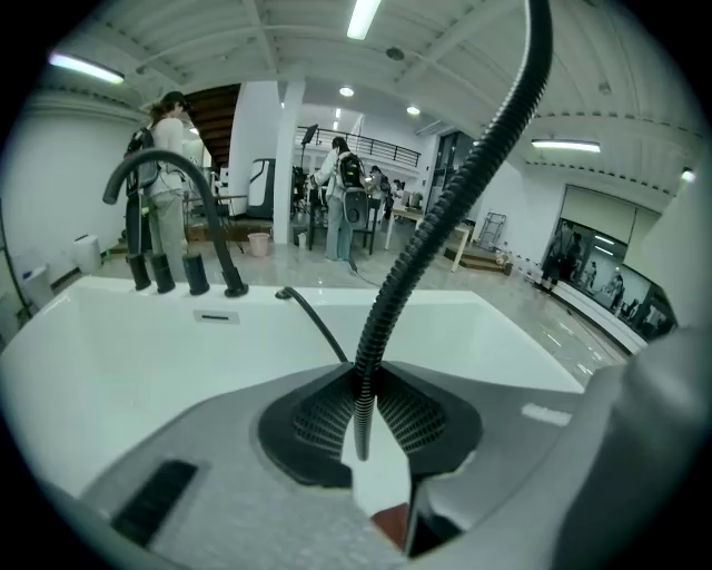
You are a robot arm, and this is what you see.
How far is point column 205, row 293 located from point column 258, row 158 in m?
3.37
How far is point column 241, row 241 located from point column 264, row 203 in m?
0.74
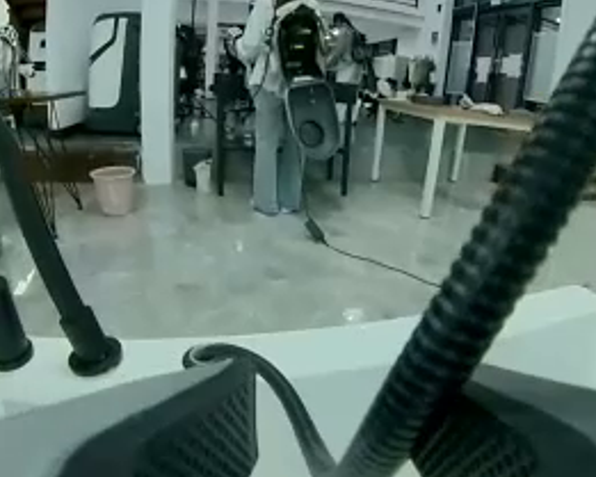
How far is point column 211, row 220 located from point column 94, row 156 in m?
1.21
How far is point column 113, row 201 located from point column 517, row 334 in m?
2.12
